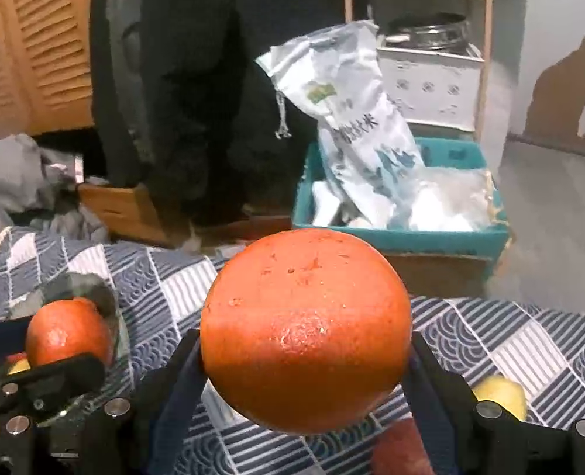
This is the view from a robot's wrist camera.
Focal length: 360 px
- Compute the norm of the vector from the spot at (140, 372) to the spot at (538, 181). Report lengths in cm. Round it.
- 143 cm
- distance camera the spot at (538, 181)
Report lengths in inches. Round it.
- 46 in
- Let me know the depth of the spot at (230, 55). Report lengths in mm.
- 564 mm
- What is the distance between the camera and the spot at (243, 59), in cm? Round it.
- 58 cm
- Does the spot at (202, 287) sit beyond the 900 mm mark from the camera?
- No
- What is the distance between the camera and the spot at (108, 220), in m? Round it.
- 1.04 m
